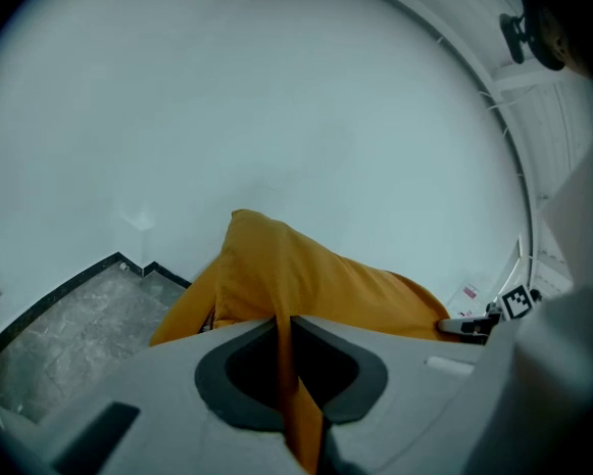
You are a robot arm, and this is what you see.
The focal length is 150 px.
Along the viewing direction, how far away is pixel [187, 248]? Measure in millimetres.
861 millimeters.
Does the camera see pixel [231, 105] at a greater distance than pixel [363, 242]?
No.
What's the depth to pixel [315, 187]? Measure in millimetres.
784 millimeters.
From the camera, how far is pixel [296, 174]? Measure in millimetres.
756 millimeters.
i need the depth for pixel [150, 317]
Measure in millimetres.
645 millimeters.
